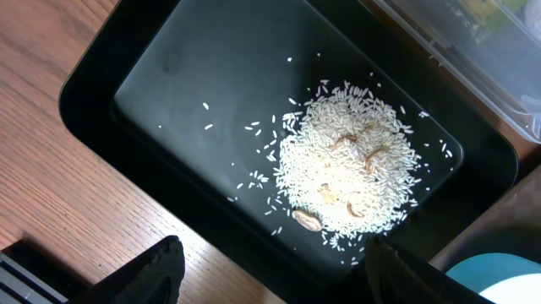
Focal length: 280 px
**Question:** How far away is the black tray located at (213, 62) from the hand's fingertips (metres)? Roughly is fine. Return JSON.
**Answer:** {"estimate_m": 0.16}

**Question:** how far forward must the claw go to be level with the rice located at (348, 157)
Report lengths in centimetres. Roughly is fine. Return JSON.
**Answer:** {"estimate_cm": 12}

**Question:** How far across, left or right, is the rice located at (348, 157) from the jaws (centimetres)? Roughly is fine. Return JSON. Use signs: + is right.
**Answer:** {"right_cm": 6}

